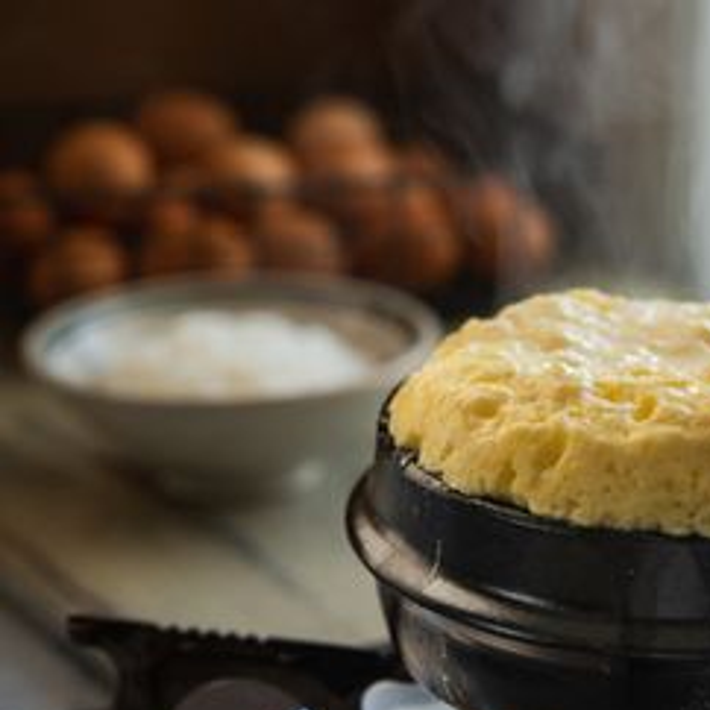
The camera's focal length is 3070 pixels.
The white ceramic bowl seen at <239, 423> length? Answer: Maybe 12.3 centimeters.
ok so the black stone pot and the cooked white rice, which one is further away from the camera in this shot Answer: My answer is the cooked white rice.
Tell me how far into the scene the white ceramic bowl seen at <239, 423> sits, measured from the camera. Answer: The camera is 95.6 centimeters from the white ceramic bowl seen at <239, 423>.
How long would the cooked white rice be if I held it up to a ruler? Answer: It's 10.3 centimeters long.
